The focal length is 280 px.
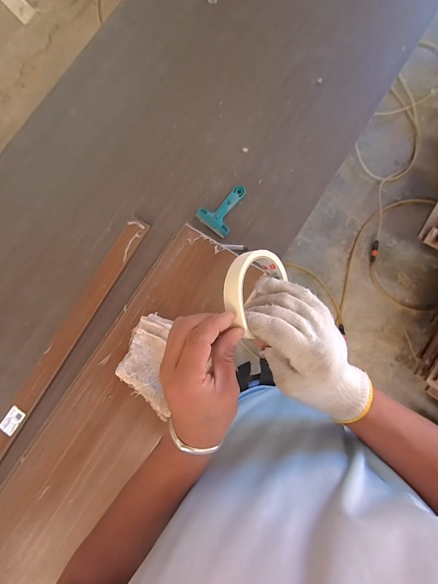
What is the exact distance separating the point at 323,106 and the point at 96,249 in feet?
2.459

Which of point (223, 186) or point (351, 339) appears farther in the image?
point (351, 339)

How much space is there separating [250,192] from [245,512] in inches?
27.64

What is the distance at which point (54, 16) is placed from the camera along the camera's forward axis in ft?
5.194

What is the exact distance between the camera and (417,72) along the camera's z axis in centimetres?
144.1

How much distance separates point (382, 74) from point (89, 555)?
46.64 inches

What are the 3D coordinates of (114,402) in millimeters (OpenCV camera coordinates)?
(-227, 240, 619)

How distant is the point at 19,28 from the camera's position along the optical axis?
157.4 centimetres

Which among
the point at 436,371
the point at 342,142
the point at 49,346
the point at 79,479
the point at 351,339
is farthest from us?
the point at 351,339

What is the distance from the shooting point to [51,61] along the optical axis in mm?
1548

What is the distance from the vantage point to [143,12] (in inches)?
33.46

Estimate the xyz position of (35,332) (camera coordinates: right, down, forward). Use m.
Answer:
(-0.462, 0.102, 0.716)

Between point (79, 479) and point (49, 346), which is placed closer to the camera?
point (79, 479)

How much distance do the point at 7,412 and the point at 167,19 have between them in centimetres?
115.4

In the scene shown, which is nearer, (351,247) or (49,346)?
(49,346)

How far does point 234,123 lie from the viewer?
2.633 feet

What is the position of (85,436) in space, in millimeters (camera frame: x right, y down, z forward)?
(-284, 309, 606)

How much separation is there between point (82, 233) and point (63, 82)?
47.1 cm

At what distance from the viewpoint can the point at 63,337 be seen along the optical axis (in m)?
0.712

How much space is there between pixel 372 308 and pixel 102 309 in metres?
1.191

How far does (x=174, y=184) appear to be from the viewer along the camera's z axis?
0.792 meters

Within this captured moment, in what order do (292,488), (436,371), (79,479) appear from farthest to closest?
(436,371) → (79,479) → (292,488)

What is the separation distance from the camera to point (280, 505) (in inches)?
9.86
